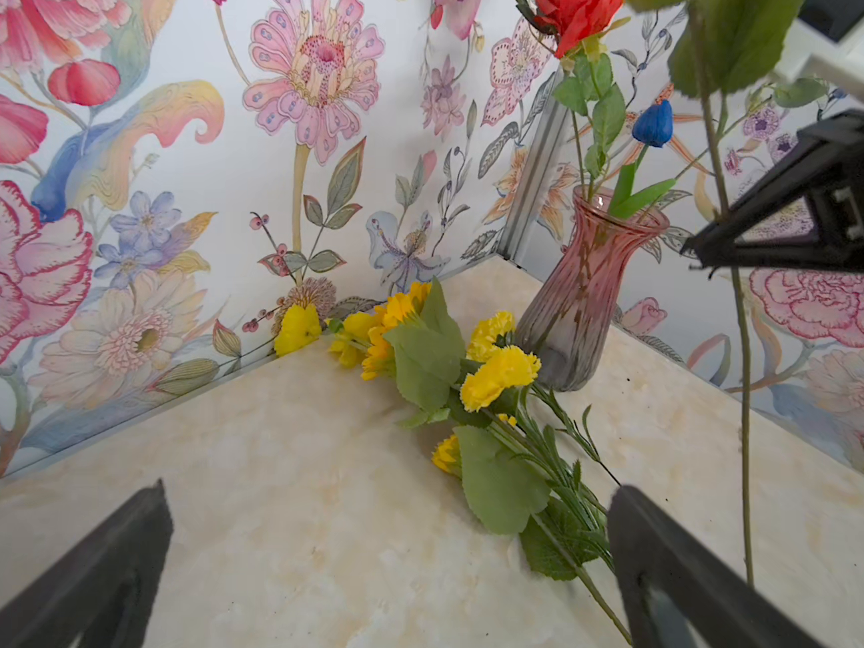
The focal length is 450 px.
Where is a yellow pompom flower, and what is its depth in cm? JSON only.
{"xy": [510, 368], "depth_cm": 36.0}
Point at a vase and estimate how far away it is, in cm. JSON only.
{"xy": [563, 327], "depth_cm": 51.9}
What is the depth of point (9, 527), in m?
0.314
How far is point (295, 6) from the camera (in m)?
0.360
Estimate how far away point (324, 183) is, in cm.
46.5
